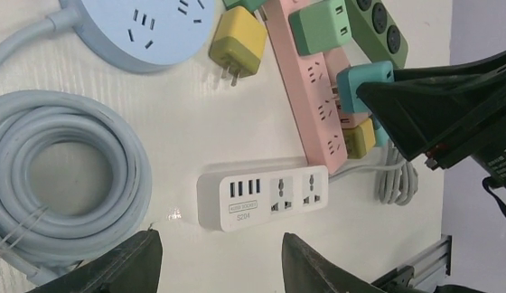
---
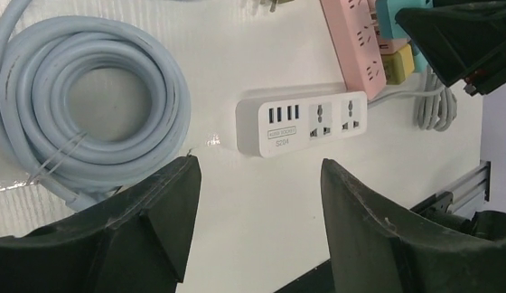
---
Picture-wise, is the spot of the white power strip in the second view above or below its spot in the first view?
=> above
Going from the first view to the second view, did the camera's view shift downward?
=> yes
